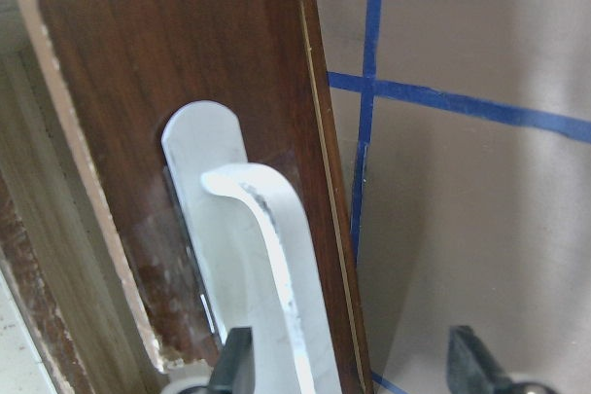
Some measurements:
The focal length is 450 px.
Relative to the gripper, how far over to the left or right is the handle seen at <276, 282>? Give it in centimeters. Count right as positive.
-2.4
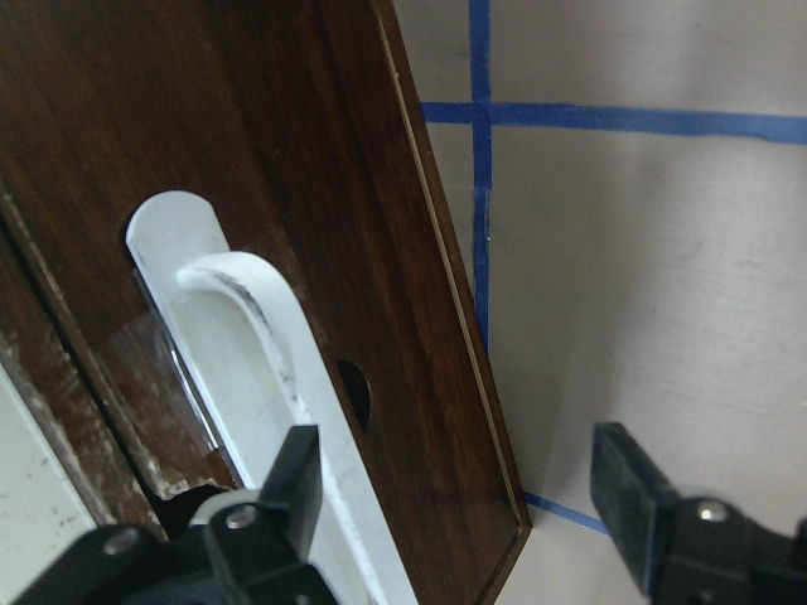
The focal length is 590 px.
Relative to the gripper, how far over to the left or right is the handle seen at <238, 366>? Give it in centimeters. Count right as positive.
-6.6
